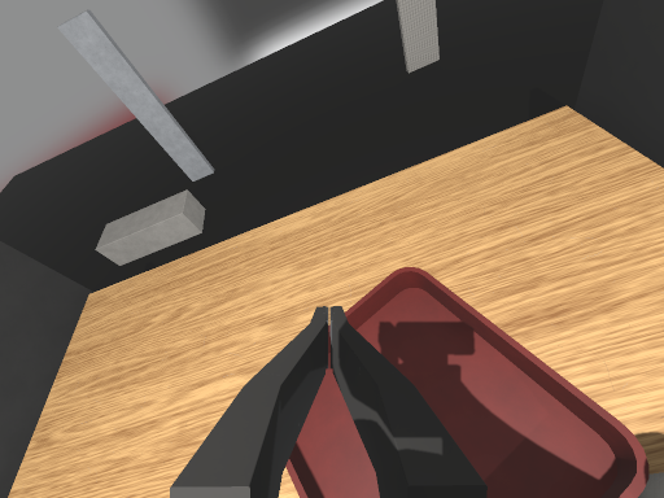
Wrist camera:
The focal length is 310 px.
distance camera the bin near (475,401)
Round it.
38cm

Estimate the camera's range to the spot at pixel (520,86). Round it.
198cm

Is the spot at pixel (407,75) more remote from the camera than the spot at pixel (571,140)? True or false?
true

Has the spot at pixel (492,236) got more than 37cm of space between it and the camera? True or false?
true

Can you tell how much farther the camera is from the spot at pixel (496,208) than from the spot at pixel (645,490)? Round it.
27cm

